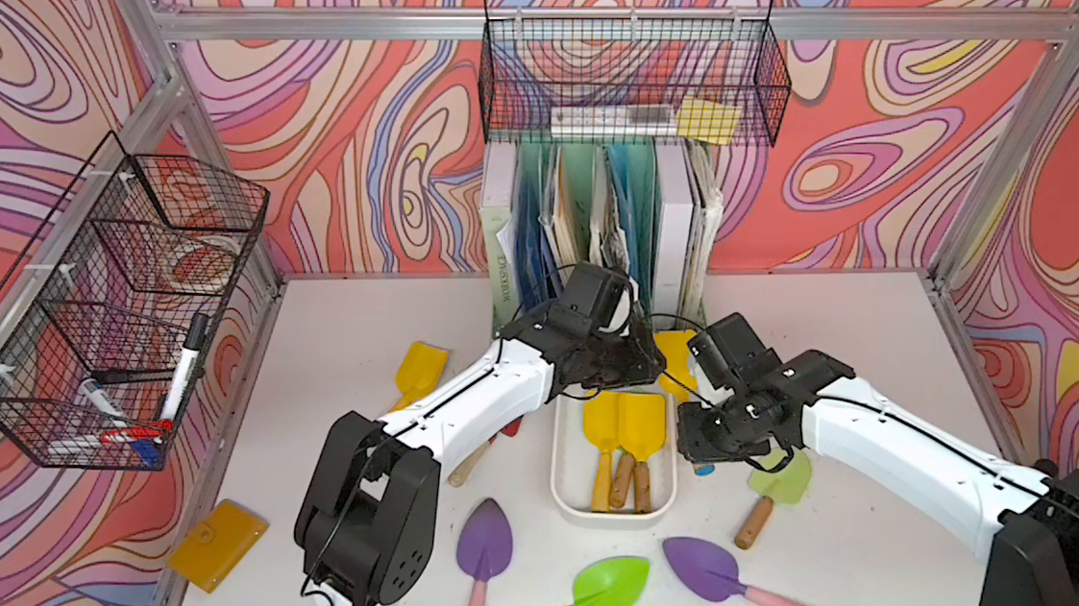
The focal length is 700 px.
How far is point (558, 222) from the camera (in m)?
0.952
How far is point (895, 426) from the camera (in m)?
0.556
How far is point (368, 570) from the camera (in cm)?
51.9
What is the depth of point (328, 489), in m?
0.537
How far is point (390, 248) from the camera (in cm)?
122.3
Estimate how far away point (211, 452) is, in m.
1.068
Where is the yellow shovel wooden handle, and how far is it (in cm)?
(643, 481), 95.8 cm
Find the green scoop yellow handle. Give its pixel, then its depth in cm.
(606, 589), 88.0 cm
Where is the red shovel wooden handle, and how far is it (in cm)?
(459, 474), 94.4 cm
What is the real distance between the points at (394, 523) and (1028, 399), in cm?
97.2
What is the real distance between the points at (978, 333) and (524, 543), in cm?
83.9
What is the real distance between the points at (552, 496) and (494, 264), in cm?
33.5
